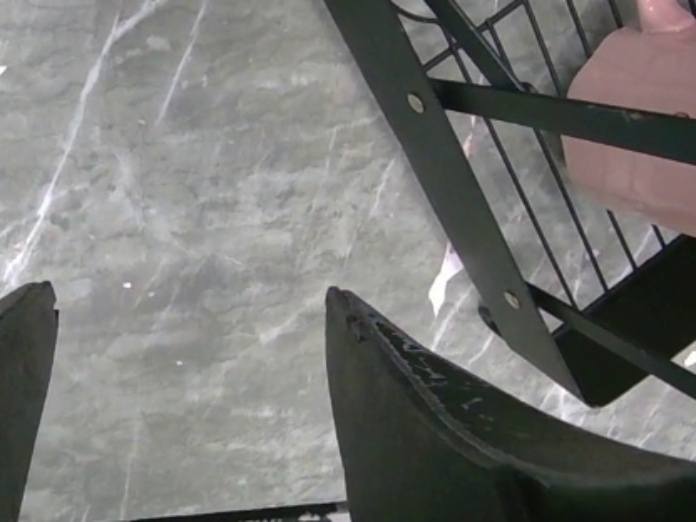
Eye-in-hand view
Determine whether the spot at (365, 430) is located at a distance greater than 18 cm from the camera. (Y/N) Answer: N
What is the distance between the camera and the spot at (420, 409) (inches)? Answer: Somewhere near 3.4 in.
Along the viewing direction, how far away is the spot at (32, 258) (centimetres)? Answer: The depth is 27.0 cm.
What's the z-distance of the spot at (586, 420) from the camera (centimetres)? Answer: Somewhere near 43.1 cm.
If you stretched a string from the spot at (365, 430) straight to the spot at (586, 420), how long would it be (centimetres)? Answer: The distance is about 34.8 cm.
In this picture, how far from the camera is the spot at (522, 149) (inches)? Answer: It's about 13.8 in away.
